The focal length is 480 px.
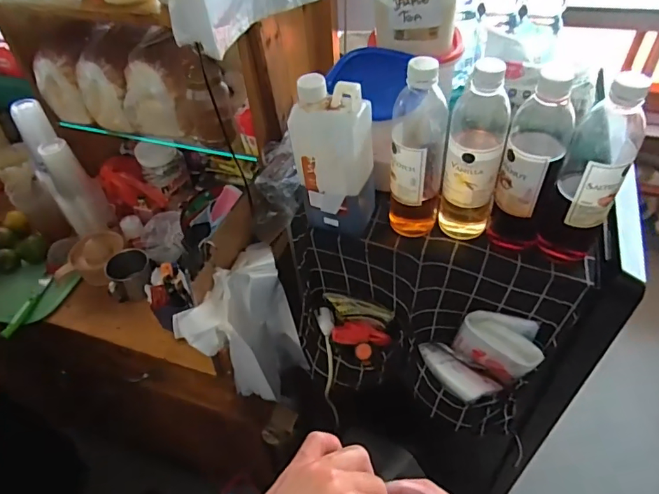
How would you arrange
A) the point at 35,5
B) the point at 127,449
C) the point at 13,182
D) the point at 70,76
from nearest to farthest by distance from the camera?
1. the point at 35,5
2. the point at 70,76
3. the point at 13,182
4. the point at 127,449

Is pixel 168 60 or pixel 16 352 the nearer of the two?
pixel 168 60

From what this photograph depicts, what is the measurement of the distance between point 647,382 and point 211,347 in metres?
1.722

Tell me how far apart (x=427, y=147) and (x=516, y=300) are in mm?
256

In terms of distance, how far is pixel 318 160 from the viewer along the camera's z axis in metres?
0.580

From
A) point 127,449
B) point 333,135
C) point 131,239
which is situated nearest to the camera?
point 333,135

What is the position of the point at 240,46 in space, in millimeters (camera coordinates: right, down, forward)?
(-132, -298, 704)

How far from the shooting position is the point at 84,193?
1008 mm

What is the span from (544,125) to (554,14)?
0.386 m

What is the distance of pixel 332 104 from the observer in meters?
0.540

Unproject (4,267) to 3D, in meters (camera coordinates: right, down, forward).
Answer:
(-0.696, 0.044, 1.017)

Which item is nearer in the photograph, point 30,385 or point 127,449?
point 30,385

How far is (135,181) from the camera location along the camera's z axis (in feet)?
3.388

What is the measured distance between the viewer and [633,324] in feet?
6.128

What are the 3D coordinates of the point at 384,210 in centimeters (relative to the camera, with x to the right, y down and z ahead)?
(8.1, -5.3, 69.3)

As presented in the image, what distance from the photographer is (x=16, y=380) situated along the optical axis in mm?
1293

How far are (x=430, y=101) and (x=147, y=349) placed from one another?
0.674 metres

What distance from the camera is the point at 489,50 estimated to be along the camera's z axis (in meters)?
0.790

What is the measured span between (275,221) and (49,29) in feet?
1.772

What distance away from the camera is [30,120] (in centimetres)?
97.0

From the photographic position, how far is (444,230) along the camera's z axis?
0.662 meters

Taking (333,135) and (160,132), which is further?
(160,132)

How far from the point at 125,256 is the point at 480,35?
0.786 meters
